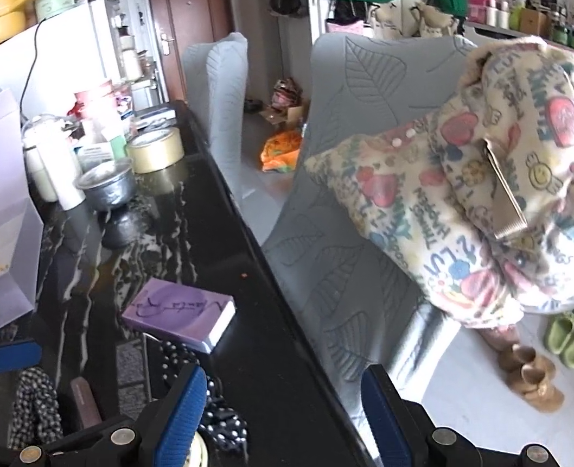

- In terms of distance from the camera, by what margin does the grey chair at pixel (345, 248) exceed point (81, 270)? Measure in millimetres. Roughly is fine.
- 99 millimeters
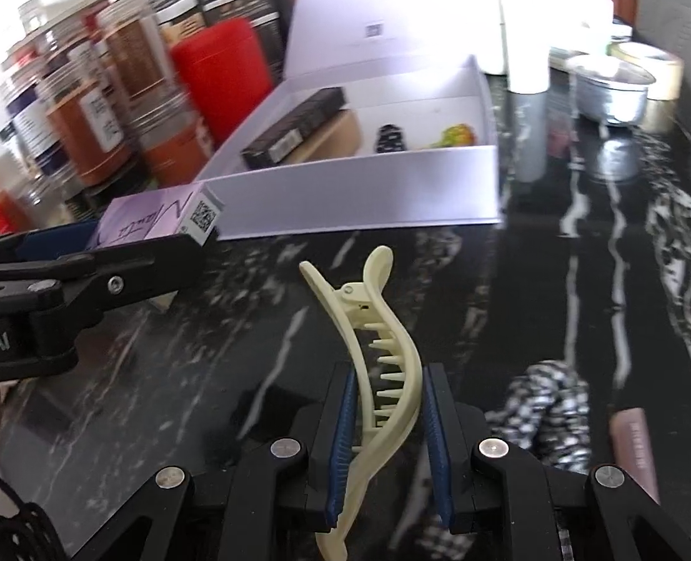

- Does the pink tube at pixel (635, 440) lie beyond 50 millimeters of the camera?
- Yes
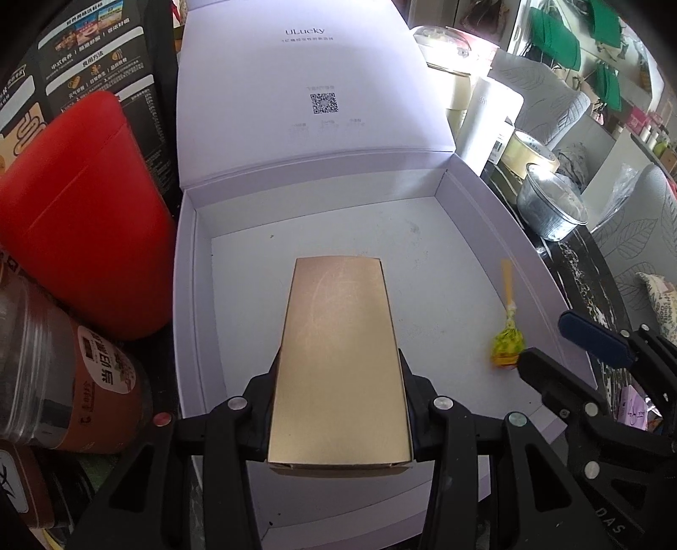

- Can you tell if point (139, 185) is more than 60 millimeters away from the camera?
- Yes
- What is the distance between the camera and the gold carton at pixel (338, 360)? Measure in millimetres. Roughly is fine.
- 89 millimeters
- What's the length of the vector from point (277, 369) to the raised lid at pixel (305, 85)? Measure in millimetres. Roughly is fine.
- 192 millimeters
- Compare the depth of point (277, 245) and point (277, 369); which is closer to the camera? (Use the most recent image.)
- Point (277, 369)
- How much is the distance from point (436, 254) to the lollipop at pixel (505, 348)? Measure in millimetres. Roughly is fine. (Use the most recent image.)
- 95 millimeters
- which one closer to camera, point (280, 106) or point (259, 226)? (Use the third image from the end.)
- Point (259, 226)
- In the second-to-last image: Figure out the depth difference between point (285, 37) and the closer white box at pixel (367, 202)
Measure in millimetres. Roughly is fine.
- 178 millimeters
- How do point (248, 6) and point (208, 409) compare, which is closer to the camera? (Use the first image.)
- Point (208, 409)
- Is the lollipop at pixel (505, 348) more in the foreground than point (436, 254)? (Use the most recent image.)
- Yes
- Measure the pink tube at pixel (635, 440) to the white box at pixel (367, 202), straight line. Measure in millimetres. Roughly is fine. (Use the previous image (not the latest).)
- 212 millimeters
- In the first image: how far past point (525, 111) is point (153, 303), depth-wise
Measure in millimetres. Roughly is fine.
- 95 millimeters
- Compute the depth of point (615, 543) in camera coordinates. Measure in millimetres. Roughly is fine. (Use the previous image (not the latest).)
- 40 millimeters
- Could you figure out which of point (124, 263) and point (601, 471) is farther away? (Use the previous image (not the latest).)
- Point (124, 263)
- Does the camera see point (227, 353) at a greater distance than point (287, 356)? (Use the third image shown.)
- Yes
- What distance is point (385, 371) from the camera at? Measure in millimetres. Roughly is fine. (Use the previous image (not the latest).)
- 118 millimeters
